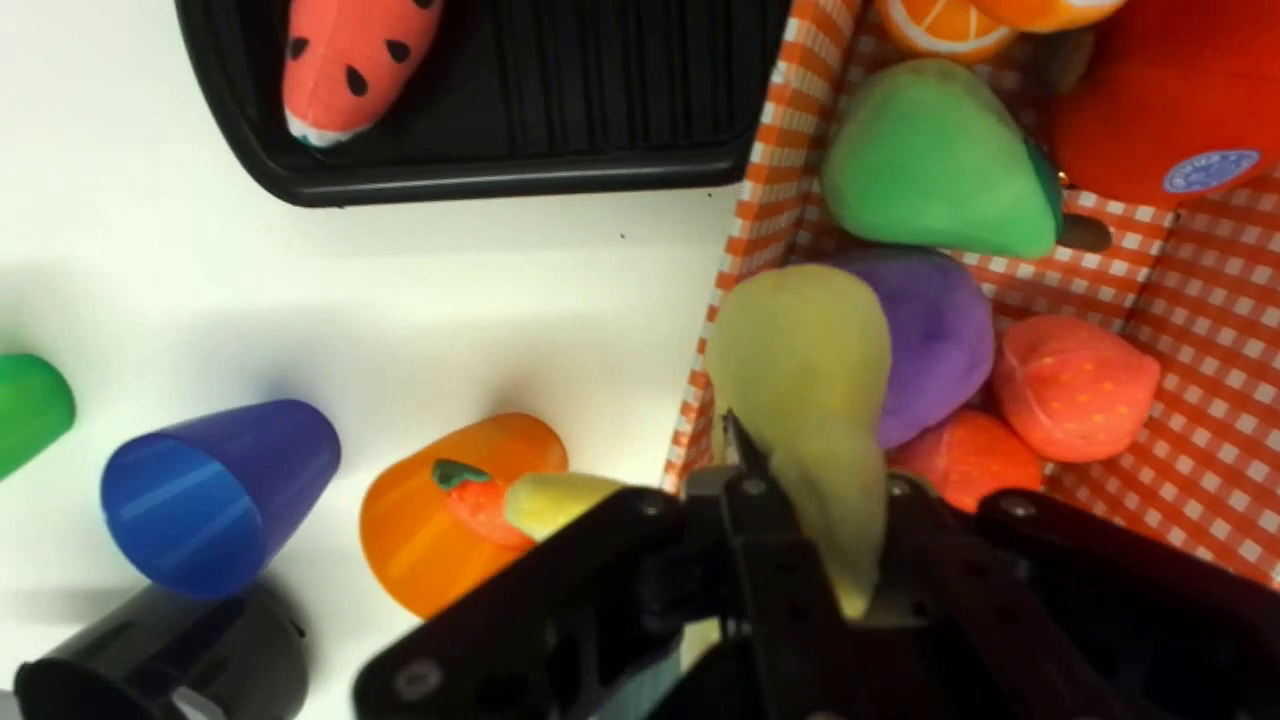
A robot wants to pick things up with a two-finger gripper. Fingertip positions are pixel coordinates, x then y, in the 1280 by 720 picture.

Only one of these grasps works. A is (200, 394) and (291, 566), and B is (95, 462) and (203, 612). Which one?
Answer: A

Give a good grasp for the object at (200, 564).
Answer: [[166, 409], [287, 565]]

